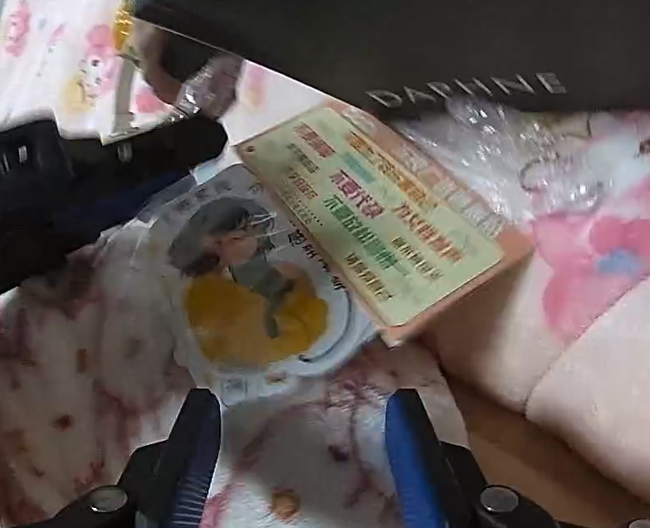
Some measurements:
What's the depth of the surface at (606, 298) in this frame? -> 13 cm, roughly.
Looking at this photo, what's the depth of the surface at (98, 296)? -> The depth is 16 cm.
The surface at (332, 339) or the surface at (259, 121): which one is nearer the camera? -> The surface at (332, 339), by the look of it.
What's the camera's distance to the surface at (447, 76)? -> The depth is 14 cm.
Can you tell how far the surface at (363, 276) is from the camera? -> The camera is 15 cm from the surface at (363, 276).
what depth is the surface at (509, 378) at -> About 15 cm.
